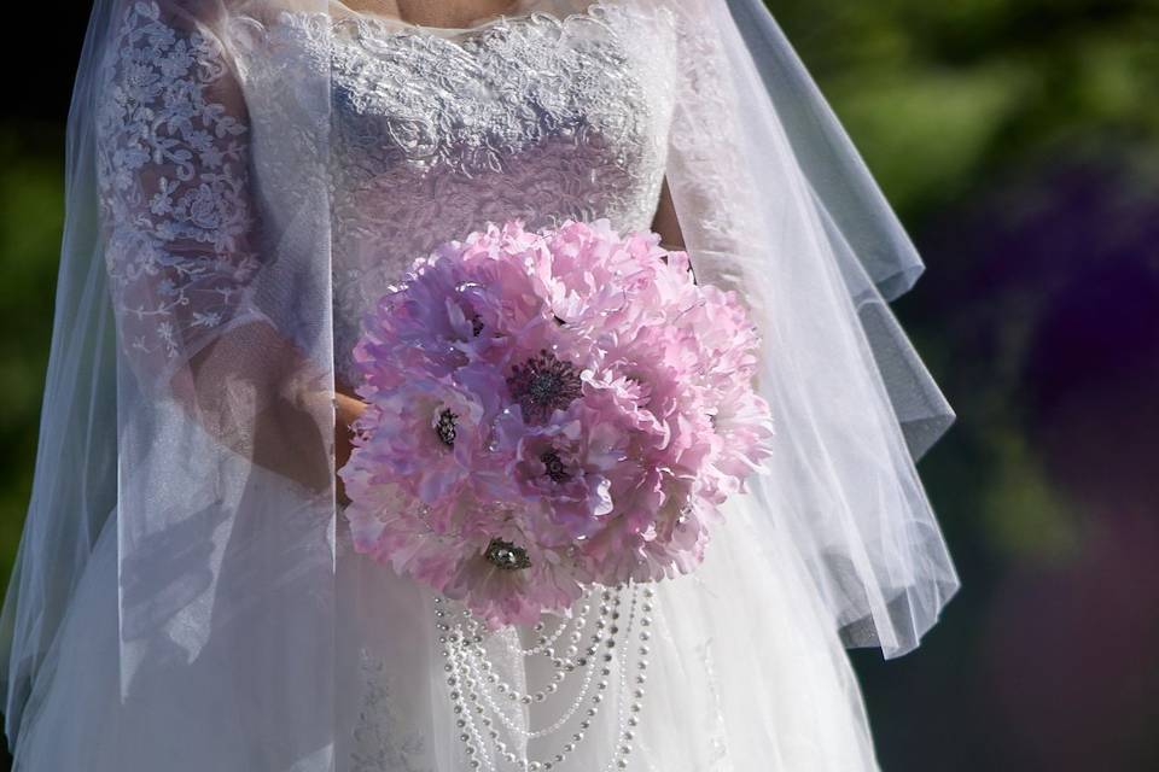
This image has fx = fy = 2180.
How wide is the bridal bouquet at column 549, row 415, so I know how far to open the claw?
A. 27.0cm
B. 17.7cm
A
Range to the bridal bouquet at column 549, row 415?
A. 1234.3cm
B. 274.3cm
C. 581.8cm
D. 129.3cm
D
